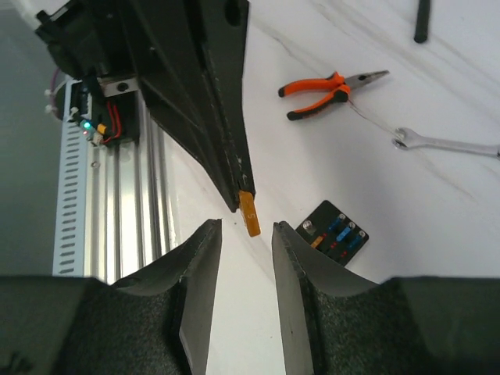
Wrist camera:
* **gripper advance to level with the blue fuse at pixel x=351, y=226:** 11.8 centimeters
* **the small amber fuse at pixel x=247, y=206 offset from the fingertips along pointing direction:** 0.7 centimeters
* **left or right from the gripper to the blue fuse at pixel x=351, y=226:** right
